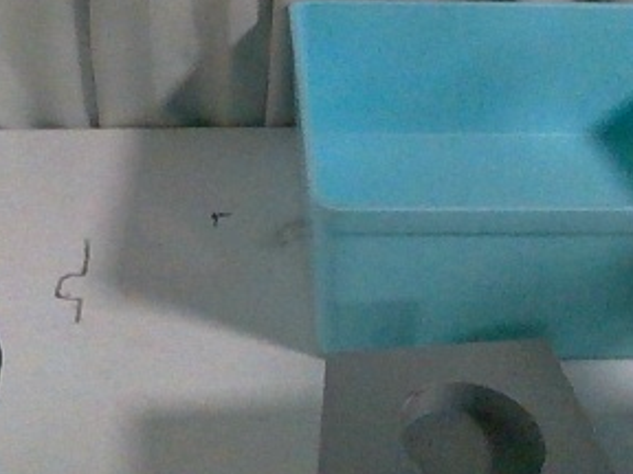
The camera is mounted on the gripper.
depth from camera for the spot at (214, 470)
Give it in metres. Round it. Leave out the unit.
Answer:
0.40
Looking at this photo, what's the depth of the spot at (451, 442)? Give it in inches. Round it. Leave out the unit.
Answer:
13
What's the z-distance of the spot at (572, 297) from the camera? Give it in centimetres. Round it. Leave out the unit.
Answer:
43
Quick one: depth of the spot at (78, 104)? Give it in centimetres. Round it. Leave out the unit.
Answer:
61
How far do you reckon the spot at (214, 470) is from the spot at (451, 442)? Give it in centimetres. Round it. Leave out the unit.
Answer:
12
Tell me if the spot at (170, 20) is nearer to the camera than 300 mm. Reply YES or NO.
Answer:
NO.
